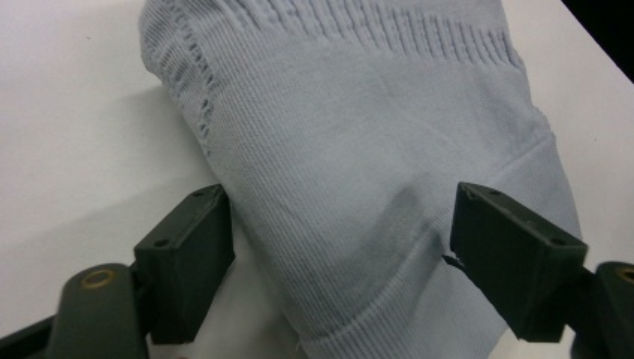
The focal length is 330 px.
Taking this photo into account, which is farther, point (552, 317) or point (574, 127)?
point (574, 127)

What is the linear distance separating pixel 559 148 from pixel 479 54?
157 mm

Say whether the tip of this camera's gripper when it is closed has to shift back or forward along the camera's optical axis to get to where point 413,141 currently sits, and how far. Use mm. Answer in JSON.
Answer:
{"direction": "back", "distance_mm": 19}

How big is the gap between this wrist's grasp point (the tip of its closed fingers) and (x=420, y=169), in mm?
30

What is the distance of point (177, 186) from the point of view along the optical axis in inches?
4.37

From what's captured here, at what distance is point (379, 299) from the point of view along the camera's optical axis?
0.075 metres

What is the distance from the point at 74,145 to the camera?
0.335 feet

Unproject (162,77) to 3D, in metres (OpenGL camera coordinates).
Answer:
(-0.040, 0.026, -0.083)

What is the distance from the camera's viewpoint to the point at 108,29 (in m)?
0.121

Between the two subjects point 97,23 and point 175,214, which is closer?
point 175,214

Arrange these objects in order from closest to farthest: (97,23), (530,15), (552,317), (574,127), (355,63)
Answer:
(552,317) < (355,63) < (97,23) < (574,127) < (530,15)

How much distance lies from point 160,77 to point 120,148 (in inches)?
1.52

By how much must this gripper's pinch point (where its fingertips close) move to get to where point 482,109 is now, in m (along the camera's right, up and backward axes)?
(0.049, 0.032, -0.001)

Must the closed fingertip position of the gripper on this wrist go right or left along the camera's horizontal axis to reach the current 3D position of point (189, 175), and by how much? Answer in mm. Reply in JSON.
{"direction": "left", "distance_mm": 55}

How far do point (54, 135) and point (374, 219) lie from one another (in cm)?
10.1

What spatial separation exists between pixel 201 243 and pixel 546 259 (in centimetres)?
7.1

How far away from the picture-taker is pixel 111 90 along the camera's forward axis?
11.3cm

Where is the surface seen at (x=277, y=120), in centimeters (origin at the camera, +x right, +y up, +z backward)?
(-0.9, 1.3, -7.3)

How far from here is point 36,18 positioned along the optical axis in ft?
0.366

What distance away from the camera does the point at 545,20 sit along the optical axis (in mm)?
296

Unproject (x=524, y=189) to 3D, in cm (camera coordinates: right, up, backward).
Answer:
(7.9, -0.4, -12.3)

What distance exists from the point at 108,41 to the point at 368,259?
0.122 m

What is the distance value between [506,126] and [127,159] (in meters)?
0.135

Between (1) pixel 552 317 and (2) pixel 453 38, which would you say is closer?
(1) pixel 552 317

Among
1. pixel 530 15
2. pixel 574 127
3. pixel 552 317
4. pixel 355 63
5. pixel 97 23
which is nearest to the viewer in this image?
pixel 552 317

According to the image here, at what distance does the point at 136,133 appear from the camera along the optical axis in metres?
0.112

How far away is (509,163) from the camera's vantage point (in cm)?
12.0
